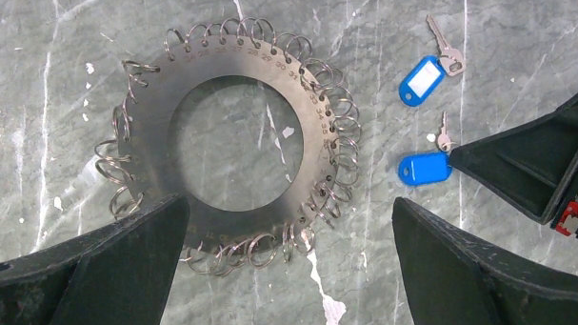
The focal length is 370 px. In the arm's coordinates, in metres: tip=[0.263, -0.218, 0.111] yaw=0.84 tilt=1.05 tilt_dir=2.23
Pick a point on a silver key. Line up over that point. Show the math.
Silver key: at (443, 141)
Going straight down, the gripper lands at: (264, 212)
Error right in the picture ~ 0.139 m
Error up in the picture ~ 0.055 m
Picture right, in the arm's axes = (cos(yaw), sin(yaw)) = (cos(0.84), sin(0.84)) = (0.667, 0.745)
Picture up, in the arm's axes = (-sin(yaw), cos(yaw)) = (-0.745, 0.667)
Move = error right * picture right + error up * picture up = 0.139 * (0.667, 0.745) + 0.055 * (-0.745, 0.667) = (0.052, 0.140) m
Goal = tip + move = (0.263, -0.218) + (0.052, 0.140) = (0.315, -0.078) m
Length of the move = sqrt(0.052**2 + 0.140**2) = 0.149 m
Already lined up (within 0.02 m)? 0.149 >= 0.02, so no
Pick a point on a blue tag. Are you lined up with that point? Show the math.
Blue tag: at (428, 72)
Going straight down, the gripper lands at: (264, 212)
Error right in the picture ~ 0.127 m
Error up in the picture ~ 0.107 m
Picture right, in the arm's axes = (cos(yaw), sin(yaw)) = (cos(0.84), sin(0.84)) = (0.667, 0.745)
Picture up, in the arm's axes = (-sin(yaw), cos(yaw)) = (-0.745, 0.667)
Move = error right * picture right + error up * picture up = 0.127 * (0.667, 0.745) + 0.107 * (-0.745, 0.667) = (0.005, 0.166) m
Goal = tip + move = (0.263, -0.218) + (0.005, 0.166) = (0.268, -0.052) m
Length of the move = sqrt(0.005**2 + 0.166**2) = 0.166 m
Lined up (within 0.02 m)? 0.166 >= 0.02, so no
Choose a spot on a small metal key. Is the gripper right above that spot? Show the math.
Small metal key: at (451, 60)
Going straight down, the gripper lands at: (264, 212)
Error right in the picture ~ 0.147 m
Error up in the picture ~ 0.119 m
Picture right, in the arm's axes = (cos(yaw), sin(yaw)) = (cos(0.84), sin(0.84)) = (0.667, 0.745)
Picture up, in the arm's axes = (-sin(yaw), cos(yaw)) = (-0.745, 0.667)
Move = error right * picture right + error up * picture up = 0.147 * (0.667, 0.745) + 0.119 * (-0.745, 0.667) = (0.009, 0.189) m
Goal = tip + move = (0.263, -0.218) + (0.009, 0.189) = (0.272, -0.029) m
Length of the move = sqrt(0.009**2 + 0.189**2) = 0.189 m
Lined up (within 0.02 m)? 0.189 >= 0.02, so no
